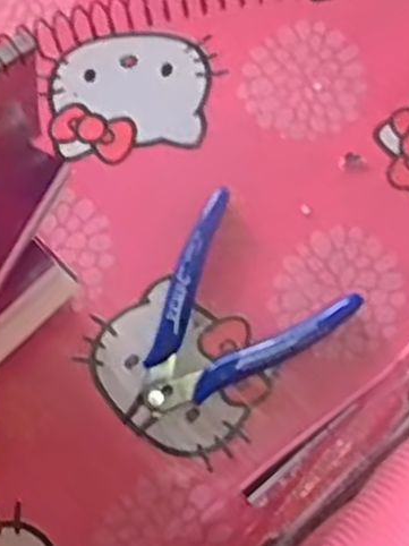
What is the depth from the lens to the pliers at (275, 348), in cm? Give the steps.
Opposite edges: (144, 403), (363, 299)
Actual size parallel to the image plane ≈ 11.7 cm
Size in the image = √((363 - 144)² + (403 - 299)²) = 242 px
Focal length ≈ 850 px
Distance from the camera = focal length × actual size / size in the image = 850 × 11.7 / 242 = 41.1 cm
